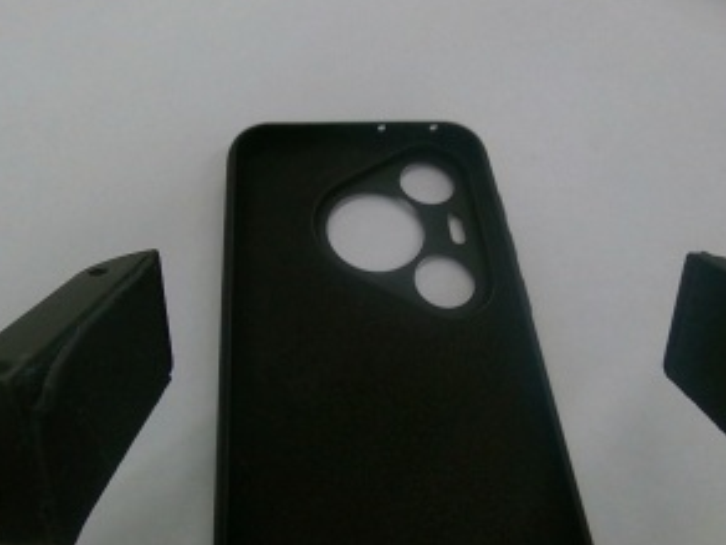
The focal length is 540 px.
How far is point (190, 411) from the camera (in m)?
0.130
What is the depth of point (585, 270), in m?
0.163
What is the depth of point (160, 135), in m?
0.175
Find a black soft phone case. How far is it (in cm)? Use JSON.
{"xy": [394, 459], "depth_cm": 12.8}
